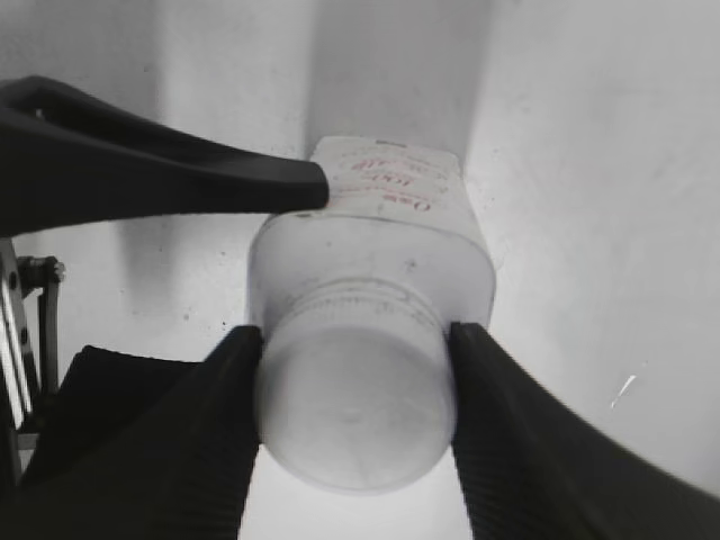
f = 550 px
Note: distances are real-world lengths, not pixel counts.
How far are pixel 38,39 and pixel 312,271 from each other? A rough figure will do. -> 16 cm.
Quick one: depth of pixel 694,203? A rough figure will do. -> 20 cm.
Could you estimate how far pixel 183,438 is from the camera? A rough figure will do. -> 8 cm.
